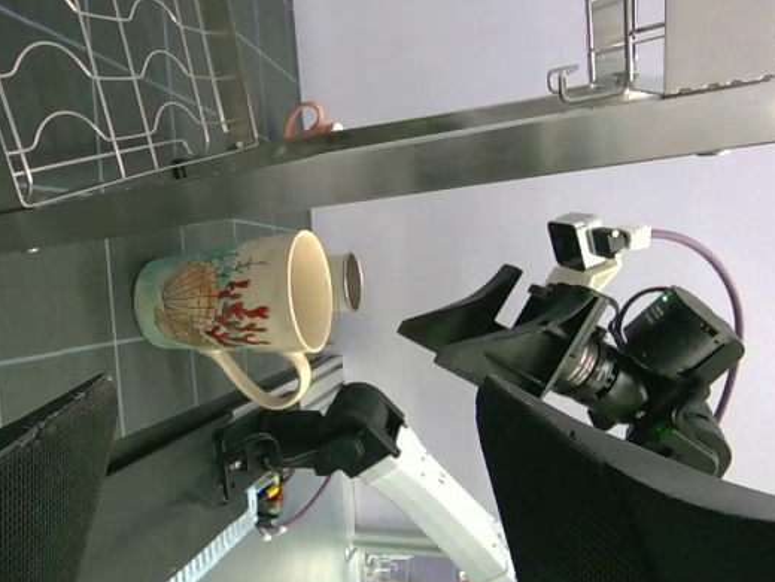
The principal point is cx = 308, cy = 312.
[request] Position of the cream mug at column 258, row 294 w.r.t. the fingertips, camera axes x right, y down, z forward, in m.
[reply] (-0.031, -0.030, 0.261)
